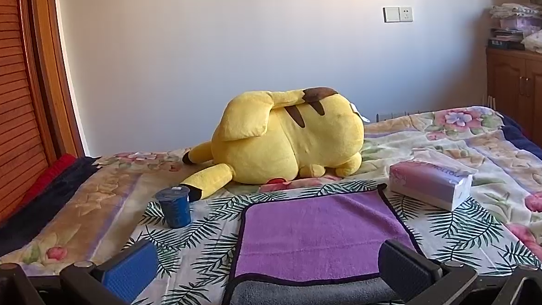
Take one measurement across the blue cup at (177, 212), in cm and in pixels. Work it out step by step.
True size ≈ 7.9 cm
Opposite edges: (170, 187), (182, 227)
Size in pixels = √((182 − 170)² + (227 − 187)²) = 42 px
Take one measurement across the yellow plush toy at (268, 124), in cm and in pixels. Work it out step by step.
True size ≈ 21.3 cm
Opposite edges: (263, 91), (277, 178)
Size in pixels = √((277 − 263)² + (178 − 91)²) = 88 px
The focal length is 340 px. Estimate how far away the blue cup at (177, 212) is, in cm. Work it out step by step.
Distance = focal length × true size / size in pixels = 340 × 7.9 / 42 = 64.0 cm
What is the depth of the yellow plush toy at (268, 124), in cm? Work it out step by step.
Distance = focal length × true size / size in pixels = 340 × 21.3 / 88 = 82.3 cm
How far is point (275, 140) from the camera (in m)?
0.801
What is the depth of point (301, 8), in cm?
163.5
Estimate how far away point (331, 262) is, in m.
0.478
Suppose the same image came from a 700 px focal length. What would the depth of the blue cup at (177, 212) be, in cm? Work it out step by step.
Distance = focal length × true size / size in pixels = 700 × 7.9 / 42 = 131.7 cm
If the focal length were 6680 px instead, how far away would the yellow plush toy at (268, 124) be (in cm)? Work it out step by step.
Distance = focal length × true size / size in pixels = 6680 × 21.3 / 88 = 1616.9 cm
